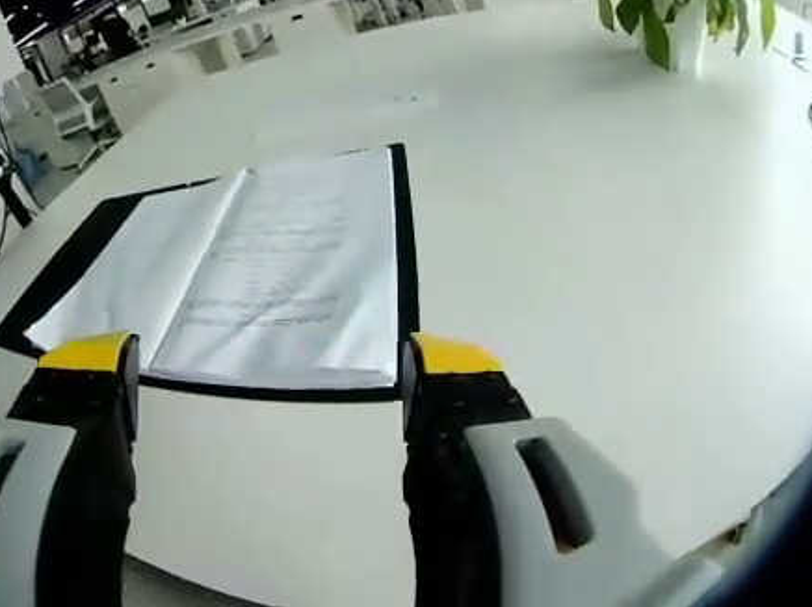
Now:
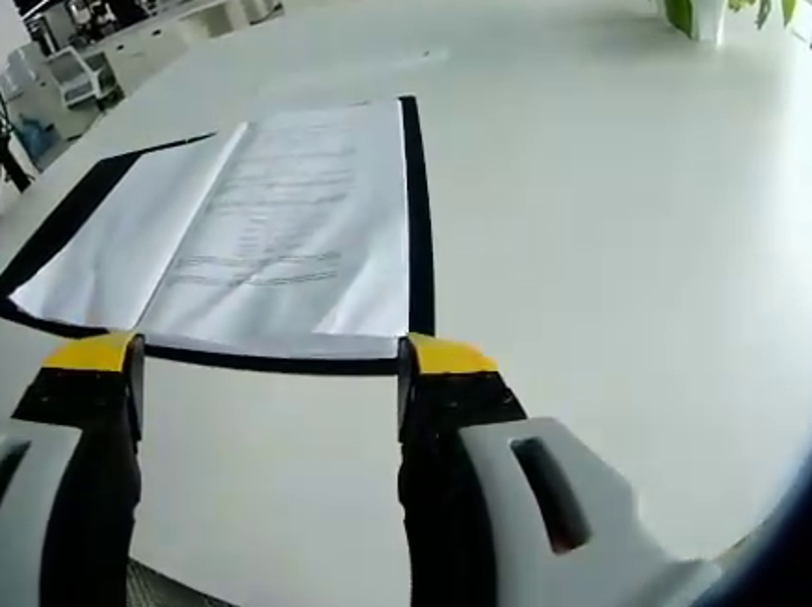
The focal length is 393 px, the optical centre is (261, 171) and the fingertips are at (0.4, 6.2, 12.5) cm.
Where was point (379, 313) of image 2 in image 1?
[373, 349]
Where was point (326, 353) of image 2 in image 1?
[327, 384]
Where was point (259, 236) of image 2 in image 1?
[262, 280]
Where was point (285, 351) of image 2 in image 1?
[290, 383]
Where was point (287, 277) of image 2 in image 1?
[289, 318]
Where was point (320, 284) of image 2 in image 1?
[319, 325]
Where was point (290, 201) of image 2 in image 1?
[290, 248]
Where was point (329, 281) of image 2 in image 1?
[327, 321]
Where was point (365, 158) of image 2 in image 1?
[358, 207]
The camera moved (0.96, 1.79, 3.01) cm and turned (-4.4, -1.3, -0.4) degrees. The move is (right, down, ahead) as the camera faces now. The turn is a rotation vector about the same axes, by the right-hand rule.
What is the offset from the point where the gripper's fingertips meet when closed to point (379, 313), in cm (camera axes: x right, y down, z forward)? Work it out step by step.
Match in image 1: (373, 349)
Lens distortion: too large to triangulate
Estimated depth ~ 19.8 cm
Right of the camera ~ 6.4 cm
Down from the camera ~ 7.8 cm
Offset = (right, down, depth) - fingertips = (6.4, 7.8, 19.8) - (0.4, 6.2, 12.5) = (6.0, 1.6, 7.3) cm
Between the fingers? no
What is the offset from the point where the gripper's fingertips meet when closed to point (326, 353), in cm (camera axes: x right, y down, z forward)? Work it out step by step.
Match in image 1: (327, 384)
Lens distortion: too large to triangulate
Estimated depth ~ 19.9 cm
Right of the camera ~ 3.6 cm
Down from the camera ~ 10.1 cm
Offset = (right, down, depth) - fingertips = (3.6, 10.1, 19.9) - (0.4, 6.2, 12.5) = (3.2, 3.9, 7.4) cm
Between the fingers? no
